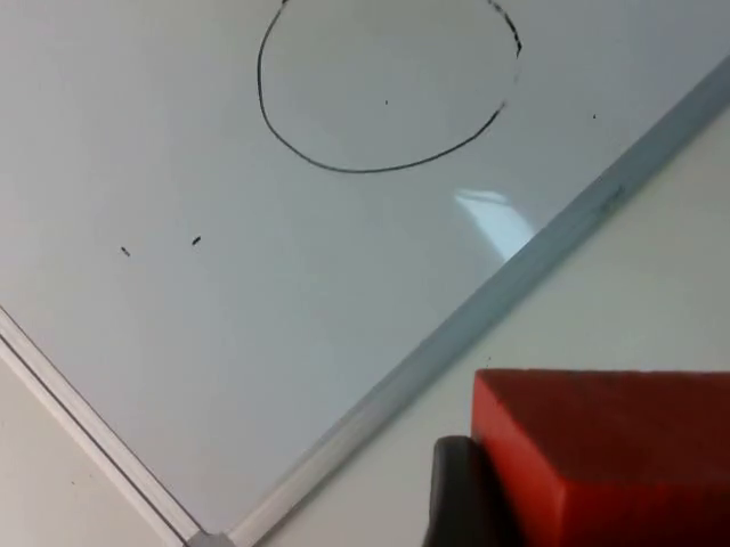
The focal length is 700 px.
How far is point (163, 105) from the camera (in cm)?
38.8
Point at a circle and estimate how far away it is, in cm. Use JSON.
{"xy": [388, 92], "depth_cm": 39.1}
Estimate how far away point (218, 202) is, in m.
0.381
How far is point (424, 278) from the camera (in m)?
0.381
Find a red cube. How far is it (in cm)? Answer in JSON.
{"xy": [605, 457], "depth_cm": 8.5}
